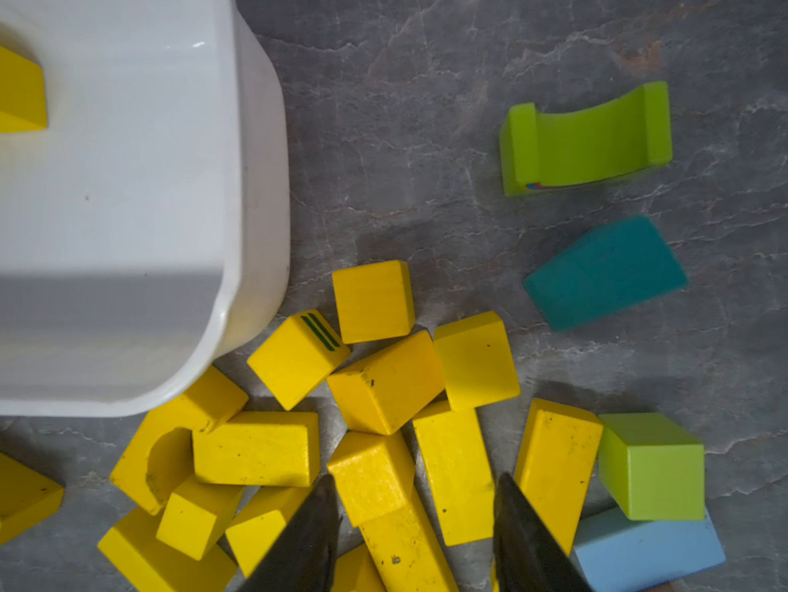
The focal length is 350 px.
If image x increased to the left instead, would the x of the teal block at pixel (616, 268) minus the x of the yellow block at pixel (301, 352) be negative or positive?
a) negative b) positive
a)
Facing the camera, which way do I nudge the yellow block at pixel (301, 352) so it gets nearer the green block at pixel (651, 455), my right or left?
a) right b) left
b)
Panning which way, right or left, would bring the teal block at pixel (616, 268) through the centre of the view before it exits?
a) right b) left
a)
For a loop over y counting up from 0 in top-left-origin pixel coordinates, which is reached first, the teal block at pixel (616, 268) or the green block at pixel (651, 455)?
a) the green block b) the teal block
b)
